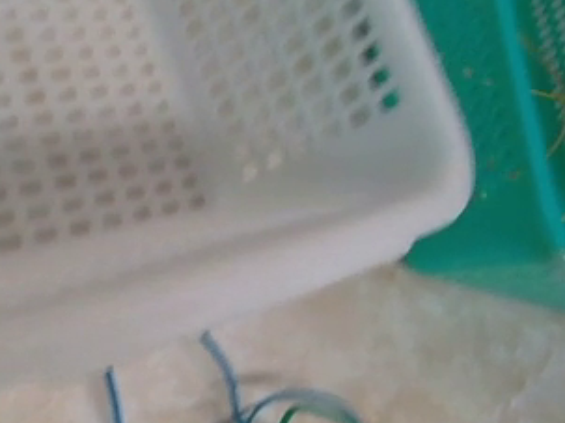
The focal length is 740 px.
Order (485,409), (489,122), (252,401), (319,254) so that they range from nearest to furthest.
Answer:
(319,254) < (252,401) < (489,122) < (485,409)

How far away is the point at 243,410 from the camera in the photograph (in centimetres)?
31.3

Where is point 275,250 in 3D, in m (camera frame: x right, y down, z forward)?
(-0.002, 0.011, 0.208)

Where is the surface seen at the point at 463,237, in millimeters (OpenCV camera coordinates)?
(87, 13, 380)

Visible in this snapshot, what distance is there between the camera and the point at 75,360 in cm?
15.6

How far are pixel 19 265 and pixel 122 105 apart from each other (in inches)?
3.63

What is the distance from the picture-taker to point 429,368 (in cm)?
40.9

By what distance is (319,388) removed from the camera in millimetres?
348

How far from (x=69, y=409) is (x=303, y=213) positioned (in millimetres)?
120

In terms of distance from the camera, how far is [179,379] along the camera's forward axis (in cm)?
29.6

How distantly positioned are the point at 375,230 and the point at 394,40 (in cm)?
9.4

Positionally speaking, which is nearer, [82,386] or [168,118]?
[82,386]

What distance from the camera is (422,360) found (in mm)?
407

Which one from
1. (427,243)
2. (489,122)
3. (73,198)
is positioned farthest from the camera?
(427,243)

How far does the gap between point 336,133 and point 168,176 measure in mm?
74

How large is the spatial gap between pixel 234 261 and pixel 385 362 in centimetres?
21.0

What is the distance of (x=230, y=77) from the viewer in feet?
1.10

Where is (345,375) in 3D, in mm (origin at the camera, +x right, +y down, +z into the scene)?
(30, 80, 363)

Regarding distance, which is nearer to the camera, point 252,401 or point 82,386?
point 82,386

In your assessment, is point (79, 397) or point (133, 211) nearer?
point (79, 397)

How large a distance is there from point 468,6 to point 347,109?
0.12 m

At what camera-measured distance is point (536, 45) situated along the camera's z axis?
0.62m

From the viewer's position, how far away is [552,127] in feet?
1.93
